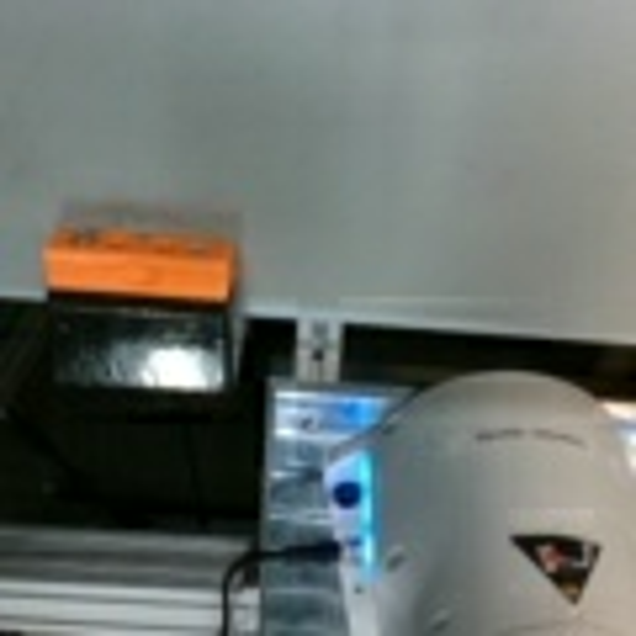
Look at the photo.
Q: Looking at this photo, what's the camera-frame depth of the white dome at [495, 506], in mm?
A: Approx. 344 mm
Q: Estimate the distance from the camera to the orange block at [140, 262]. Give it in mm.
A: Approx. 250 mm
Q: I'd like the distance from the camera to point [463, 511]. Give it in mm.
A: Approx. 347 mm
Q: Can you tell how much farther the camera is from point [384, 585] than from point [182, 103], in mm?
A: Approx. 125 mm
